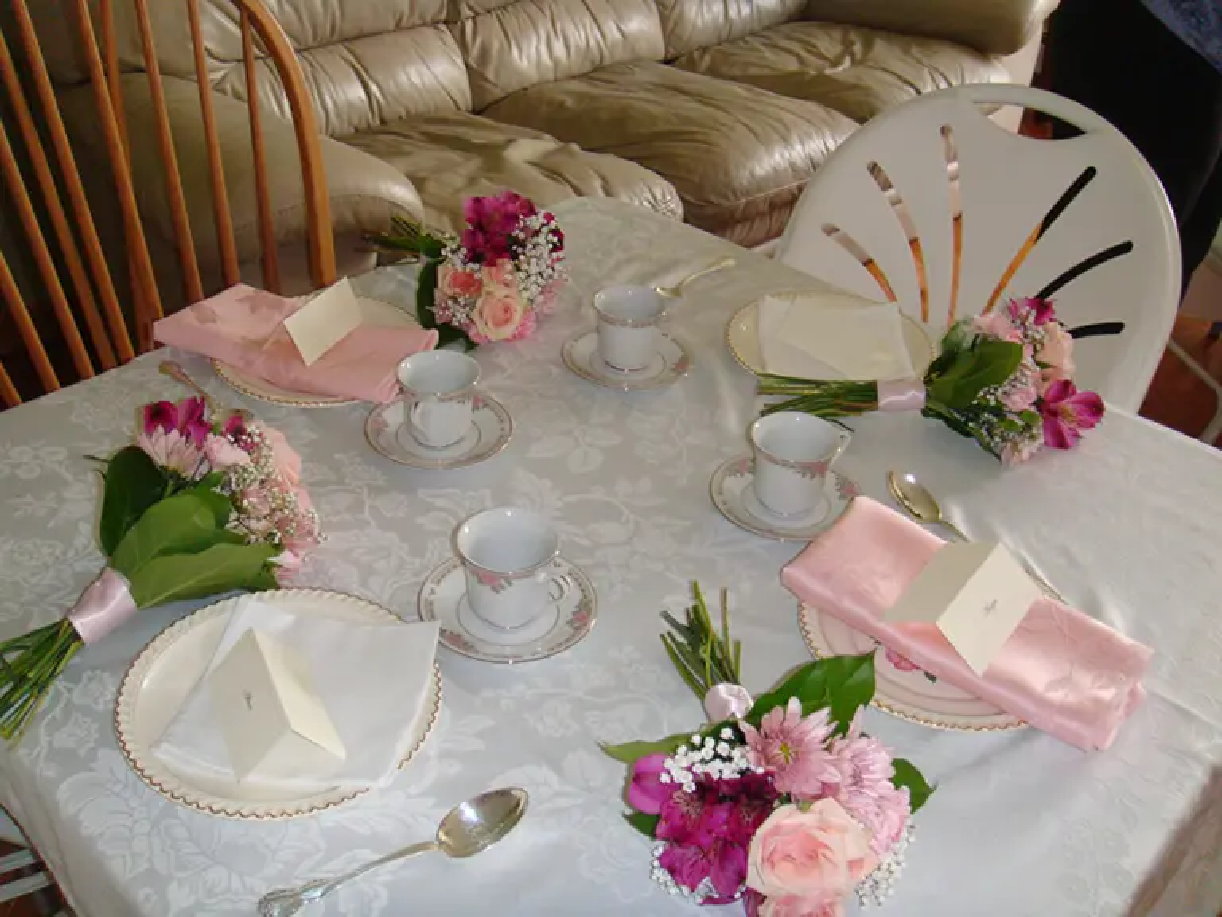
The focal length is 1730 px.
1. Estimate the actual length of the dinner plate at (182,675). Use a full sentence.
Taking its longest dimension, the dinner plate at (182,675) measures about 0.203 meters.
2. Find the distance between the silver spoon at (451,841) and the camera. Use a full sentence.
In camera coordinates, the silver spoon at (451,841) has a depth of 1.023 meters.
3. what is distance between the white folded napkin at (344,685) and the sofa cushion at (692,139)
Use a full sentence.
The distance of the white folded napkin at (344,685) from the sofa cushion at (692,139) is about 1.933 meters.
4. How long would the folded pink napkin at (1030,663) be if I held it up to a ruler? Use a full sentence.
In real life, the folded pink napkin at (1030,663) is about 0.236 meters long.
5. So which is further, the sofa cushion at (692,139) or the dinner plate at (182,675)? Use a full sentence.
Between the sofa cushion at (692,139) and the dinner plate at (182,675), the one lying at greater depth is the sofa cushion.
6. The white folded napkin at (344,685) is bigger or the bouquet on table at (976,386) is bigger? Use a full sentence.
When the white folded napkin at (344,685) is compared to the bouquet on table at (976,386), the one with the greater longest dimension is the bouquet on table.
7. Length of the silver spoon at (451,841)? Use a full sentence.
The longest side of the silver spoon at (451,841) is approximately 0.173 meters.
